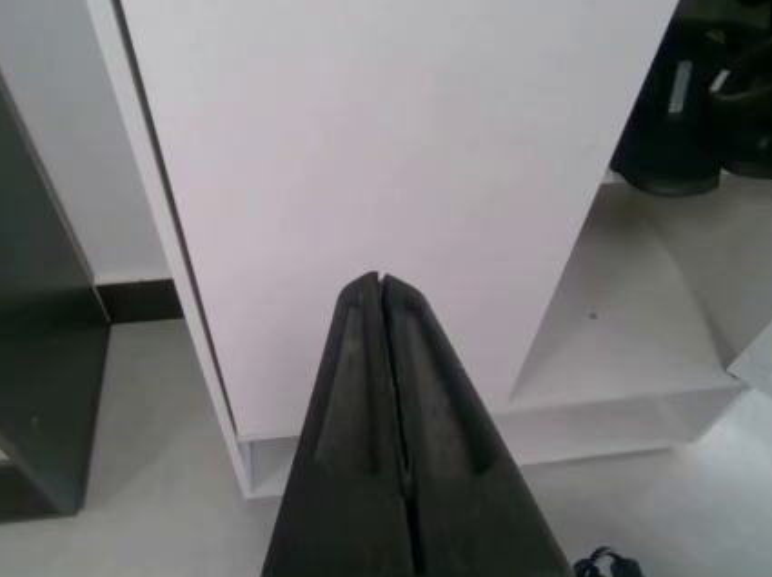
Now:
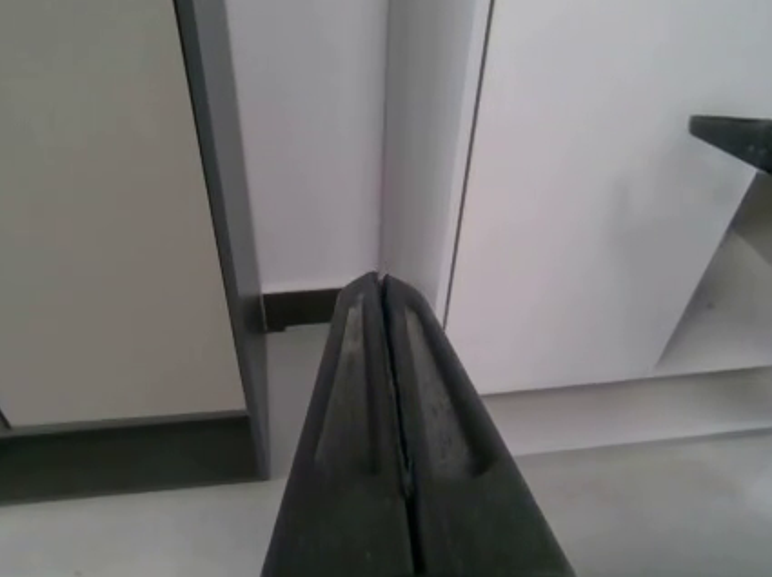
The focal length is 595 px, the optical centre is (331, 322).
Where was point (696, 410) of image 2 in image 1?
[574, 431]
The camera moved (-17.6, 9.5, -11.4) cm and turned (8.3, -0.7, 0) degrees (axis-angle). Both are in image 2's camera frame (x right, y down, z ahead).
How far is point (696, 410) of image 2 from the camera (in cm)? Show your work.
In image 1: (574, 431)
Lens distortion: small
Without the rotation = (574, 431) rotated by (-8.3, 0.7, 0) degrees = (592, 524)
Parallax in y = 524 − 410 = 114 px
Pixels from centre = 524 − 322 = 202 px
Depth = (focal length × move down − pixels from centre × move ahead) / parallax = (595 × 9.5 − 202 × (-11.4)) / 114 = (5652.5 − (-2302.8)) / 114 = 7955.3 / 114 = 69.8 cm
